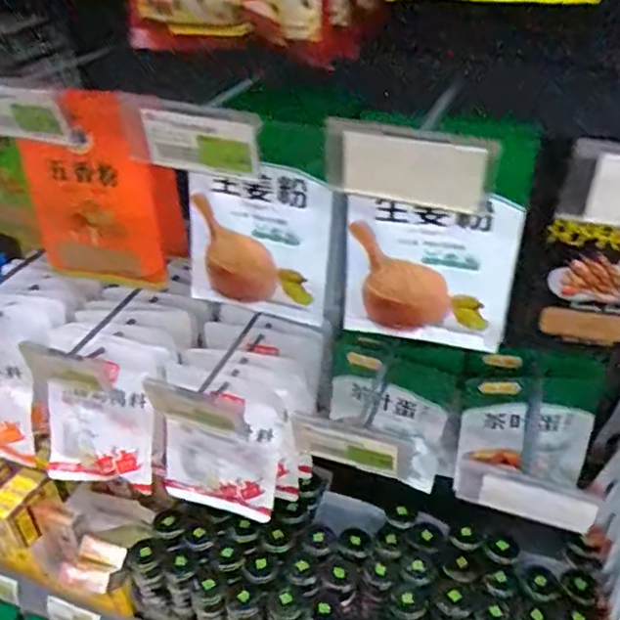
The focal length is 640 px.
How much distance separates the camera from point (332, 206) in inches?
19.72

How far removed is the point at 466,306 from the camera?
1.638ft

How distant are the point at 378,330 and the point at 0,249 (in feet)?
1.53

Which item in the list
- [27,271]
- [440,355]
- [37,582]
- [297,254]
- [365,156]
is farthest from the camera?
[37,582]

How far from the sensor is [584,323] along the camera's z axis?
48.4cm

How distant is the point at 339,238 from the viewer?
52.0 centimetres

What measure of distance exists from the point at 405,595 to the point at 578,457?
23.7 cm

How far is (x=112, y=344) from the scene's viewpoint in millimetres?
660

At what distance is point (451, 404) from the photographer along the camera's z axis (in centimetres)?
66.4

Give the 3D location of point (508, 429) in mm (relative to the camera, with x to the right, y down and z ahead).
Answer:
(201, 121, 645)

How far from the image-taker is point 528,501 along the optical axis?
19.12 inches

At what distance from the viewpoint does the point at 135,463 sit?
68.0 centimetres

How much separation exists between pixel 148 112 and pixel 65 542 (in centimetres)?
55.9

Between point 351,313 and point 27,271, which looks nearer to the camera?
point 351,313

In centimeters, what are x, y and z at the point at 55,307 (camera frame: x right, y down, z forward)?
(-29.0, -0.3, 72.5)

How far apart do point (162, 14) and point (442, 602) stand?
24.60 inches

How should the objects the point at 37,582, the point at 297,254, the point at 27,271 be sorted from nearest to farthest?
the point at 297,254 < the point at 27,271 < the point at 37,582

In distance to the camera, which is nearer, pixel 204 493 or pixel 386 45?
pixel 386 45

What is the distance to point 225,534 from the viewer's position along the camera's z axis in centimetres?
75.5

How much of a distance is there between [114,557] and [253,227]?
17.62 inches

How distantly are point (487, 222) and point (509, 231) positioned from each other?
1.7 cm

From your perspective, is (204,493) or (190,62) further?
(204,493)

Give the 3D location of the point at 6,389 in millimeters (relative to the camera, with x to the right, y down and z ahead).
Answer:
(-326, 86, 684)
